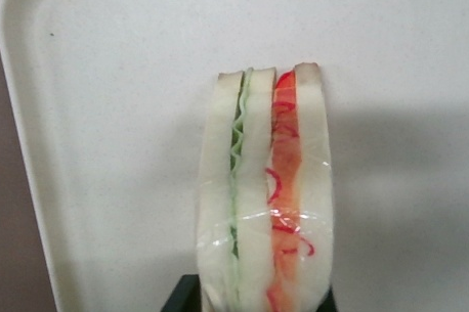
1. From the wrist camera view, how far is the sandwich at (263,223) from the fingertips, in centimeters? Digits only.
4.9
